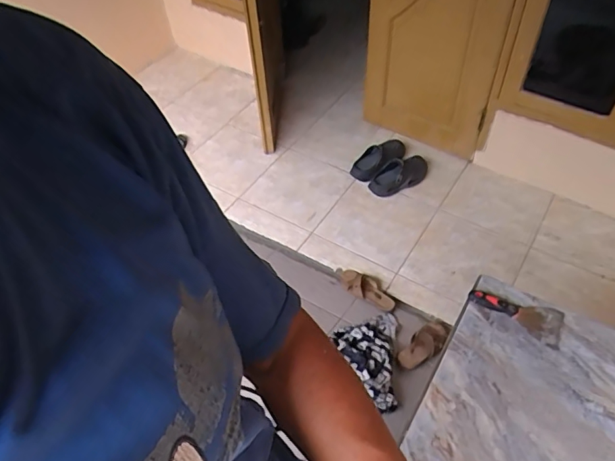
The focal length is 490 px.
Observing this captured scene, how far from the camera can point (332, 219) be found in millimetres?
2153

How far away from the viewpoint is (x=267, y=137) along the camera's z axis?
7.458 ft

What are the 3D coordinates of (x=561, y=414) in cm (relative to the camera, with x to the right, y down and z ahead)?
(48.0, 34.8, 92.6)

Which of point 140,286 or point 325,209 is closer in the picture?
point 140,286

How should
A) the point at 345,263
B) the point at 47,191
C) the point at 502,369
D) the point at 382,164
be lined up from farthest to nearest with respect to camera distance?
the point at 382,164 → the point at 345,263 → the point at 502,369 → the point at 47,191

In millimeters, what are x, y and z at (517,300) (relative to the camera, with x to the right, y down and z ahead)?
(469, 156, 1093)

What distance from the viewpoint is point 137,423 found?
0.200 metres

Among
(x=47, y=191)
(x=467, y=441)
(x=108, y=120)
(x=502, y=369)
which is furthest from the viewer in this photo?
(x=502, y=369)

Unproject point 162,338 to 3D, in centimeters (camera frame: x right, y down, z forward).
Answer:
(-6.7, 5.0, 22.6)

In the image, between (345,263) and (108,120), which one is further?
(345,263)

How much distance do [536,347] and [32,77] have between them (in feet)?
3.481

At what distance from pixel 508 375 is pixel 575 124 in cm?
134.8

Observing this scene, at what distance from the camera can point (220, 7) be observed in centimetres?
246.7

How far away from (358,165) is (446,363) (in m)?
1.336

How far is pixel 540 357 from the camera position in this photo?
1.018 m

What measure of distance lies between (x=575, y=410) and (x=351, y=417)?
0.757m

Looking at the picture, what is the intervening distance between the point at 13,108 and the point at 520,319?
3.513 feet

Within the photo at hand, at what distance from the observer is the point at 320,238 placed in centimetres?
206.8

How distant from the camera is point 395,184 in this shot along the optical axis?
216.7cm

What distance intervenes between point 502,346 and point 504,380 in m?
0.086

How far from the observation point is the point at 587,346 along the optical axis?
102.2 cm

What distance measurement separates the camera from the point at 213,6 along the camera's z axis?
8.236 feet
